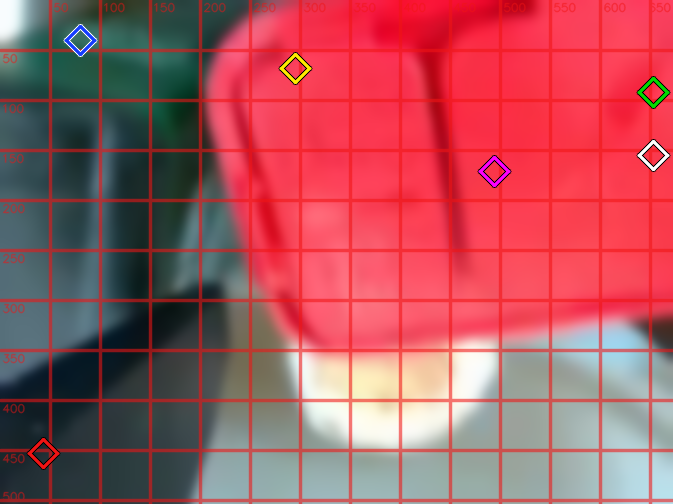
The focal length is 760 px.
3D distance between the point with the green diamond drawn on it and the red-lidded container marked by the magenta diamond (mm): 20
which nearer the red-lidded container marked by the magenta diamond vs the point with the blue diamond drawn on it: red-lidded container marked by the magenta diamond
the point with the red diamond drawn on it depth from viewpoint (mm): 67
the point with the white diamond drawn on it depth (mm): 86
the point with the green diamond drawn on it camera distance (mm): 82
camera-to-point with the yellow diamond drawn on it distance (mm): 85
